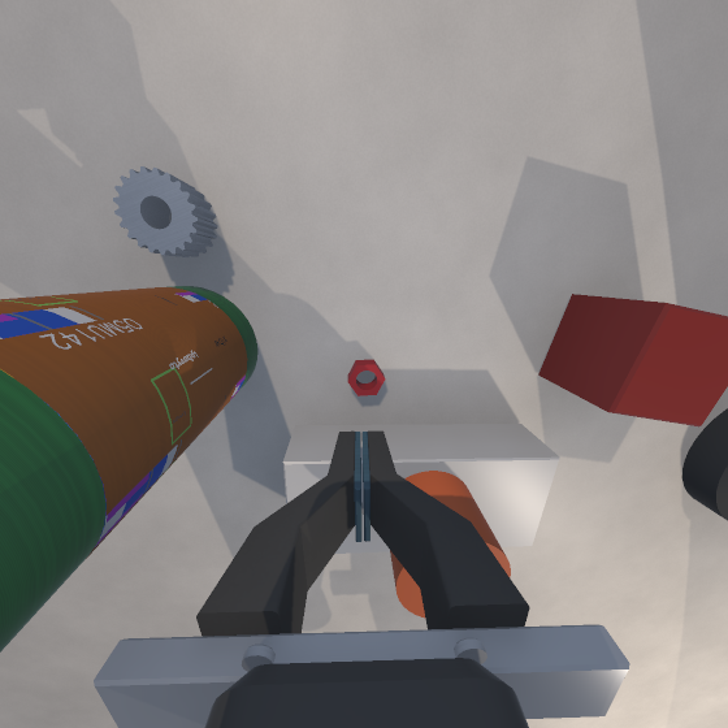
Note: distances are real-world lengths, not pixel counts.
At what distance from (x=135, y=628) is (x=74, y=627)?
0.128ft

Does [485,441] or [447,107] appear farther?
[485,441]

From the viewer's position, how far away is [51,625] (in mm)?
183

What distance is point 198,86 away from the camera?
98 millimetres

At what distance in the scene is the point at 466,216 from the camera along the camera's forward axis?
11.7 centimetres

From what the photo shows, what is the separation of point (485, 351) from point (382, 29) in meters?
0.133

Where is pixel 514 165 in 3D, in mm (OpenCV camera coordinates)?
(63, -83, 112)

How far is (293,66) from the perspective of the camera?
9.8cm

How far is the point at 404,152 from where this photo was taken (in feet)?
0.355

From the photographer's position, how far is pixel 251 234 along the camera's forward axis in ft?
0.375

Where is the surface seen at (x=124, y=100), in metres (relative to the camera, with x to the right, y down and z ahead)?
(-0.088, -0.096, 0.098)

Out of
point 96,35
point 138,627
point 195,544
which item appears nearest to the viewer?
point 96,35

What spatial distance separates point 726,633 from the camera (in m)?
0.239

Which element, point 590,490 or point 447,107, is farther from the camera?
point 590,490

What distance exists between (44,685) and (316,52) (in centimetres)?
43.5

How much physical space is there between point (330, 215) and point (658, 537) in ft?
0.996

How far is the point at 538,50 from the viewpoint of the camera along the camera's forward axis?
0.100 metres
